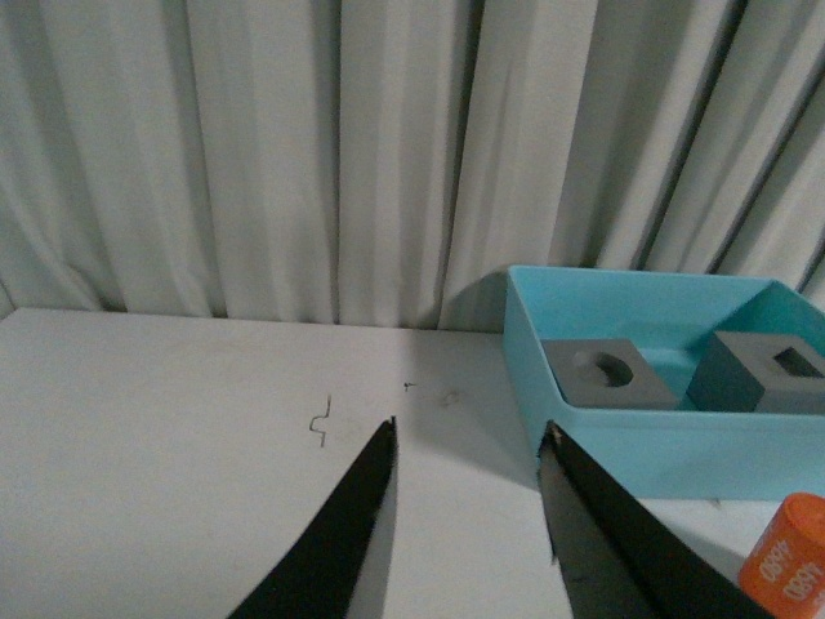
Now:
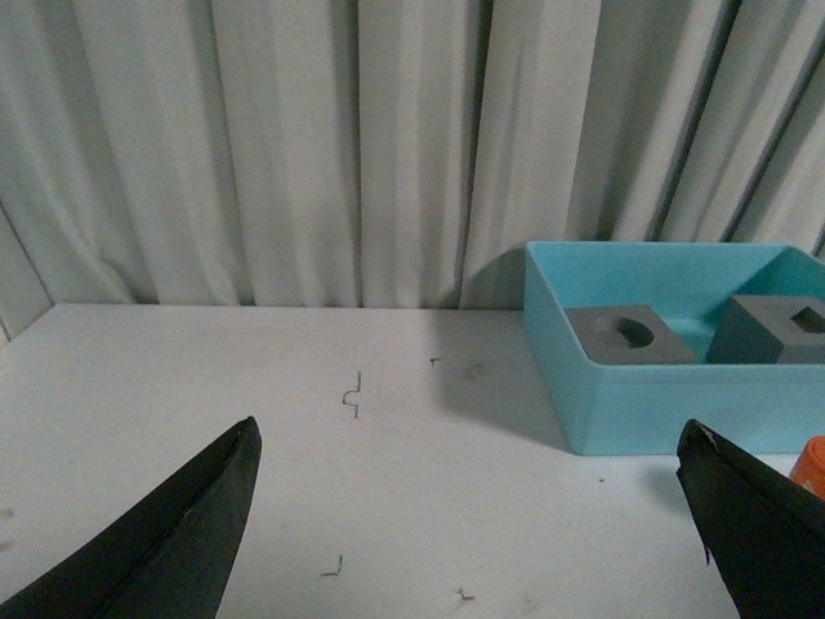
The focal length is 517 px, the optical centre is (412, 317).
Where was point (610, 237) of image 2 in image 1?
[595, 262]
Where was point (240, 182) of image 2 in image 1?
[212, 191]
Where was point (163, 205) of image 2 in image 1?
[130, 211]
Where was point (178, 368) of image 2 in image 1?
[140, 382]
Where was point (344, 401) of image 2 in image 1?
[311, 428]
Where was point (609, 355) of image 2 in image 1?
[584, 395]
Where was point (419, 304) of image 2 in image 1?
[397, 324]
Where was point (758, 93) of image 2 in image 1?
[751, 125]
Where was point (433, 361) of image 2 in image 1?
[407, 386]
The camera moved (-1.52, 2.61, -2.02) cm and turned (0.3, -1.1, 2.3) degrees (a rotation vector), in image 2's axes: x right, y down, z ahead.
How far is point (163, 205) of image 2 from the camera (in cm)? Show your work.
Same point in image 1: (130, 211)
Lens distortion: small
Without the rotation = (130, 211) rotated by (-0.3, 1.1, -2.3) degrees = (139, 226)
Parallax in x = 139 - 163 = -24 px
Pixels from centre = 139 - 412 = -273 px
Depth = (focal length * move right - pixels from centre * move ahead) / parallax = (517 * (-1.52) - (-273) * (-2.02)) / (-24) = (-785.84 - 551.46) / (-24) = -1337.3 / (-24) = 55.7 cm
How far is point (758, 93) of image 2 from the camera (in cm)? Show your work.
Same point in image 1: (751, 125)
Lens distortion: small
Without the rotation = (751, 125) rotated by (-0.3, 1.1, -2.3) degrees = (757, 112)
Parallax in y = 112 - 93 = 19 px
Pixels from centre = 112 - 317 = -205 px
Depth = (focal length * move down - pixels from centre * move ahead) / parallax = (517 * 2.61 - (-205) * (-2.02)) / 19 = (1349.37 - 414.1) / 19 = 935.27 / 19 = 49.2 cm
